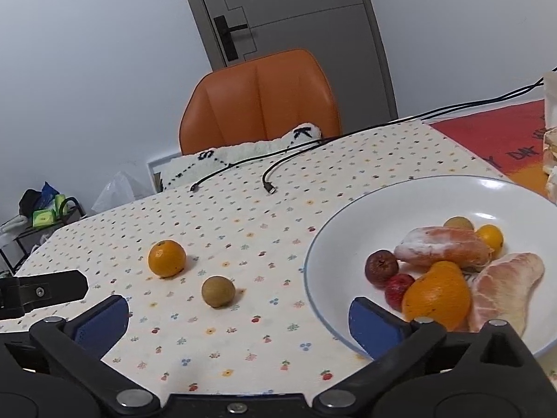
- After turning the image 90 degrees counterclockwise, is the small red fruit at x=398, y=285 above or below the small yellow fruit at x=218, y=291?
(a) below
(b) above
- b
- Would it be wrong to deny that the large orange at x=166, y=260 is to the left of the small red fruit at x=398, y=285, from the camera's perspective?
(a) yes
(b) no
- a
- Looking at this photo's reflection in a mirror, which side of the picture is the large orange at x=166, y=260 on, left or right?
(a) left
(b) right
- b
